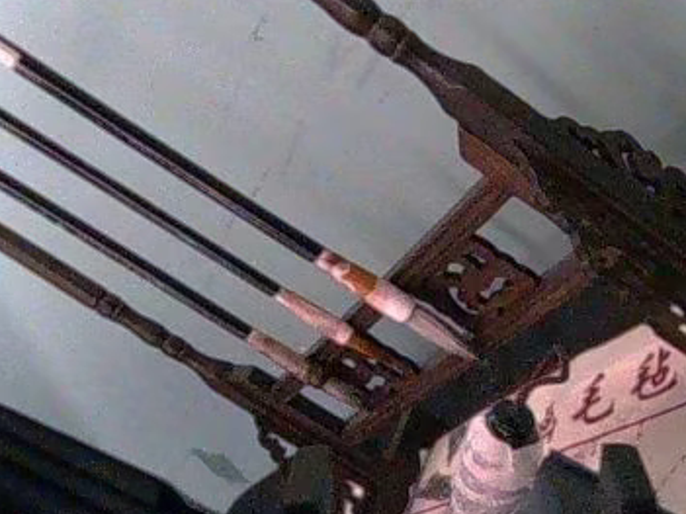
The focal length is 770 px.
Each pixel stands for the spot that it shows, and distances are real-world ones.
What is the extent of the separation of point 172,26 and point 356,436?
9.79 inches

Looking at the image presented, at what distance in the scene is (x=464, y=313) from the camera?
1.086ft

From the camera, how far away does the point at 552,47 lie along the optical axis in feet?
1.150

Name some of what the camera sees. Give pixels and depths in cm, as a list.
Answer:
- whitish end cap (489, 485): 14.8 cm

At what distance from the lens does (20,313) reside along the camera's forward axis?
2.631 ft

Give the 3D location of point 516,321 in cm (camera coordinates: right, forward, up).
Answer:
(7.2, 31.2, -2.7)

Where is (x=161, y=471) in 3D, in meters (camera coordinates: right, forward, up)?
(-0.225, 1.006, -0.270)

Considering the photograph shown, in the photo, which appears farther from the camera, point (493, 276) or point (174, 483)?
point (174, 483)

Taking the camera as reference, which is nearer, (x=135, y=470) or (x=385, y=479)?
(x=385, y=479)

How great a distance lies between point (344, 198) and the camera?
0.488 meters

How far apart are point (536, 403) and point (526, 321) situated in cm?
8.4

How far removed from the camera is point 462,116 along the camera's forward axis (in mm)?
249

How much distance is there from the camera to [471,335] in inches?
13.09

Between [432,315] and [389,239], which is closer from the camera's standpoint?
[432,315]

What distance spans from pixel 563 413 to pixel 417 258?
0.345 feet

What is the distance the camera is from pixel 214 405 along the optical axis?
2.643 ft

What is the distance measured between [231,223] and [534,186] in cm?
33.5

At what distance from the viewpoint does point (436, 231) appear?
30.0 centimetres
